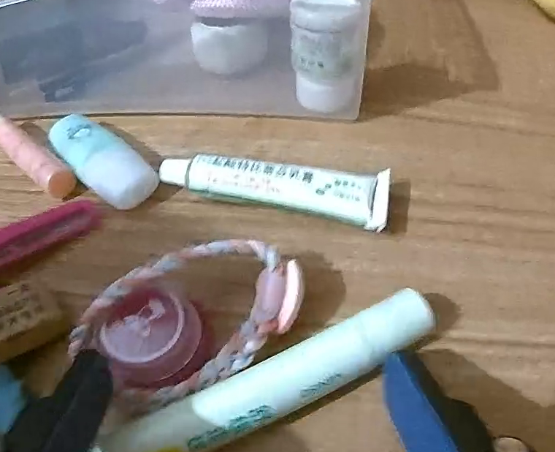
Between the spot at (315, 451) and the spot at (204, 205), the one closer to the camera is the spot at (315, 451).
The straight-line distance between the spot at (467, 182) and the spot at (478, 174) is 0.008m.
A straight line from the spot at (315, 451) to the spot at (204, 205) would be 0.097m long.
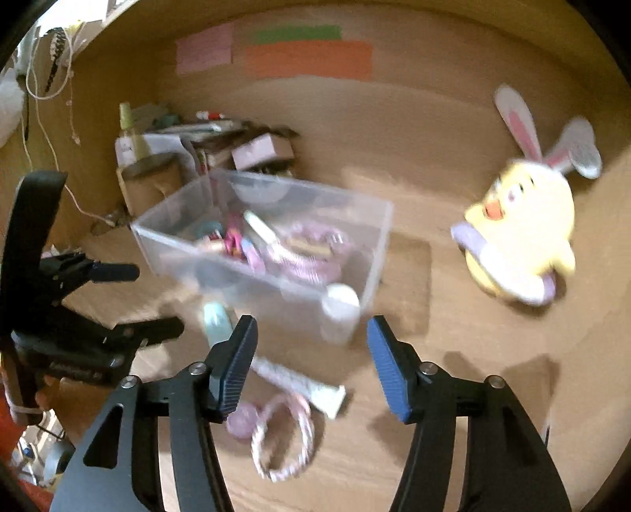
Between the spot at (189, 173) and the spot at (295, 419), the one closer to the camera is the spot at (295, 419).
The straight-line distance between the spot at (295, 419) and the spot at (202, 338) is 0.115m.
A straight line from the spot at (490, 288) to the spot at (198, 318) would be 0.330m long.
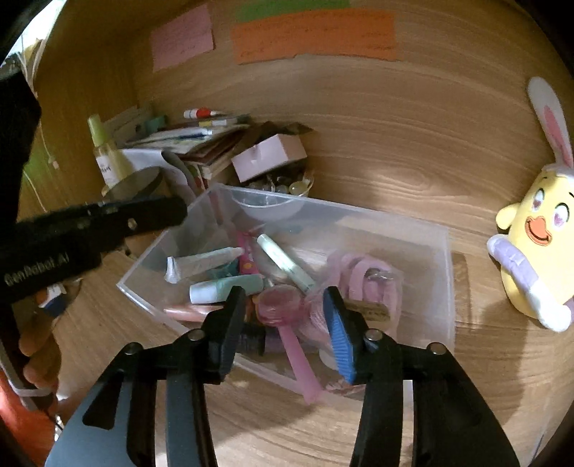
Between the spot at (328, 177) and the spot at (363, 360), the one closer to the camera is the spot at (363, 360).
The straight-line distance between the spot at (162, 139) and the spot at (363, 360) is 0.304m.
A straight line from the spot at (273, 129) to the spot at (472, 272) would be 0.309m long.
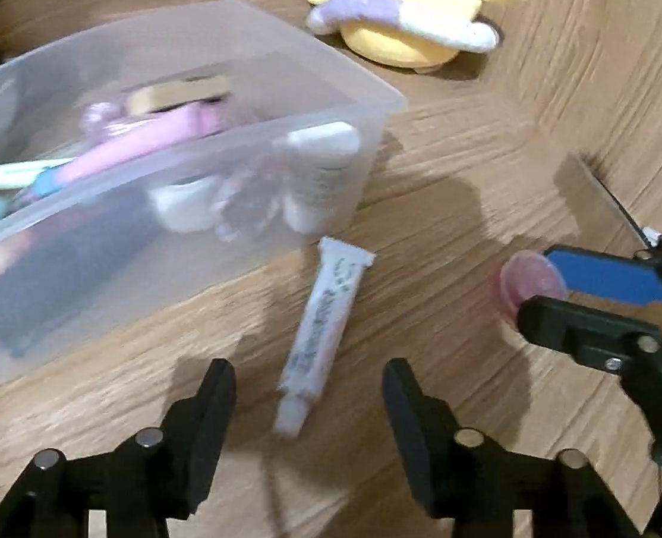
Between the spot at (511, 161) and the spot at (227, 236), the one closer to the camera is the spot at (227, 236).
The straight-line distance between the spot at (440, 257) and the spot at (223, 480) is 0.140m.
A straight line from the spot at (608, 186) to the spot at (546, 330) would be 0.268m long.
